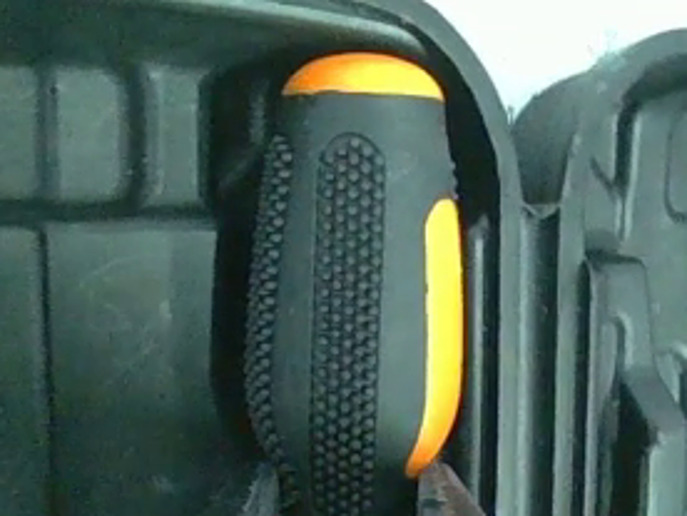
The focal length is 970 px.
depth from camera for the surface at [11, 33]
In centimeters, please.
11.7 cm
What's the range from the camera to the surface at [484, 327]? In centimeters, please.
14.5 cm
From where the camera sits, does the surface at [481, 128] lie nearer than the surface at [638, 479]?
yes
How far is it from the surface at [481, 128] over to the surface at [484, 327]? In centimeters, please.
2.9 cm
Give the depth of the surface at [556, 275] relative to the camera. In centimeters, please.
14.6 cm
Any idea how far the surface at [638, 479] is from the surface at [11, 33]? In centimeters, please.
12.4 cm
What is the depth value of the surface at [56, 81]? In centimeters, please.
12.5 cm
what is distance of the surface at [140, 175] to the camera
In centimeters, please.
13.0 cm
